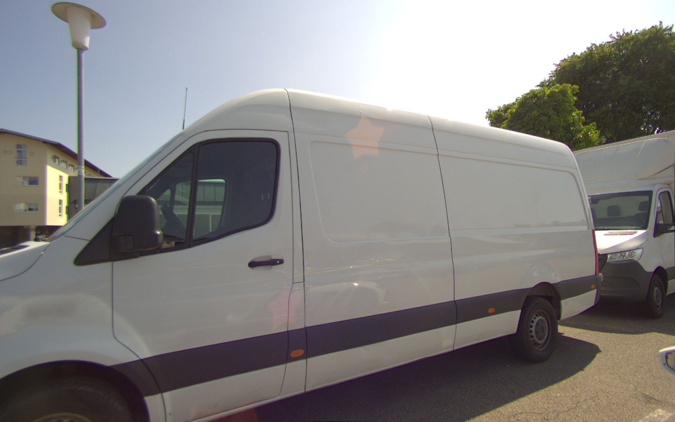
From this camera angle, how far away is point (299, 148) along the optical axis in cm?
262

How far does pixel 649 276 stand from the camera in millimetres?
5695

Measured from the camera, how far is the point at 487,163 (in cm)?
382

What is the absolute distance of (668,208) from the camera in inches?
255

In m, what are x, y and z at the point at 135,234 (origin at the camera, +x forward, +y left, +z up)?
(1.91, 1.13, -0.11)

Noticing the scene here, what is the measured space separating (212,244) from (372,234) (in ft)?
4.11

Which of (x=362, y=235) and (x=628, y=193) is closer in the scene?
(x=362, y=235)

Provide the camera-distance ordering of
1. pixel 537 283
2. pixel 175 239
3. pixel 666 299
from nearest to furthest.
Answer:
pixel 175 239
pixel 537 283
pixel 666 299

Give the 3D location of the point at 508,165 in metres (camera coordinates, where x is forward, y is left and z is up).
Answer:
(3.97, -1.94, 0.53)

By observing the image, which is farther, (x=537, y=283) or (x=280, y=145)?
(x=537, y=283)

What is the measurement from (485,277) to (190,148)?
2.88 metres

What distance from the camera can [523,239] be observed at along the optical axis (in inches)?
152

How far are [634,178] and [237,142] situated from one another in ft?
24.9

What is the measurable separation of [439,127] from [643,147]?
585cm

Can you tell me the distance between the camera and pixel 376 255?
2.81m

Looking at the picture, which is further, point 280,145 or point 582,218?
point 582,218

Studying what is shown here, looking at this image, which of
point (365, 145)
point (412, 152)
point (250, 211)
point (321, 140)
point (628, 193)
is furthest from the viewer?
point (628, 193)

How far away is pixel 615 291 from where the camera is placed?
17.9ft

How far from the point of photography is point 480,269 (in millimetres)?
3441

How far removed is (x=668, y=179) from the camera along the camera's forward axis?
6.57 m

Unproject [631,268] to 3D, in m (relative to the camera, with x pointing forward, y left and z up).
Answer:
(5.48, -4.61, -0.84)

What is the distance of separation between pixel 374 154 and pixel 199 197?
4.79ft

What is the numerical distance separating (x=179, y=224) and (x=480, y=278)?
8.98 ft
